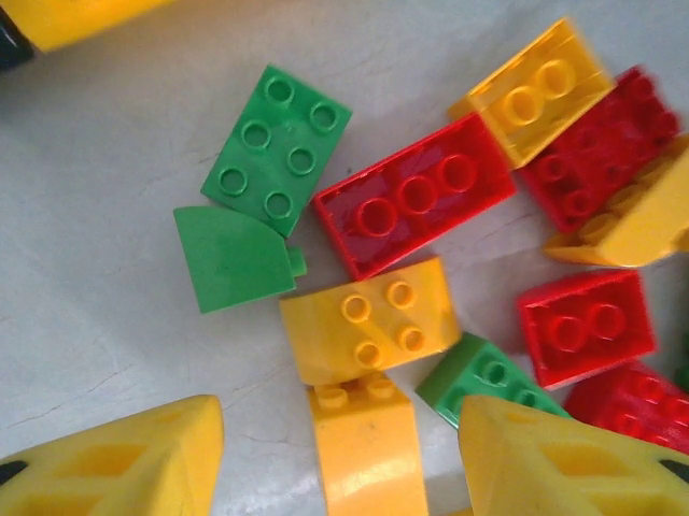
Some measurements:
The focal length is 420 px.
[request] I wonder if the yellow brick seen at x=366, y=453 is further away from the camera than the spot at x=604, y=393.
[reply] No.
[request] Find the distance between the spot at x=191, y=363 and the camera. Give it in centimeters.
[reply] 15.2 centimeters.
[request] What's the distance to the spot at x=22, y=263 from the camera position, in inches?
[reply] 5.6 inches.
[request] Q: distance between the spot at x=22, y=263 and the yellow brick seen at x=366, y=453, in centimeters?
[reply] 13.1 centimeters.
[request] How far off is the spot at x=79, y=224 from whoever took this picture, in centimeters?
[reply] 14.6 centimeters.
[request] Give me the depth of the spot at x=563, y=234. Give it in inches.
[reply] 6.6 inches.
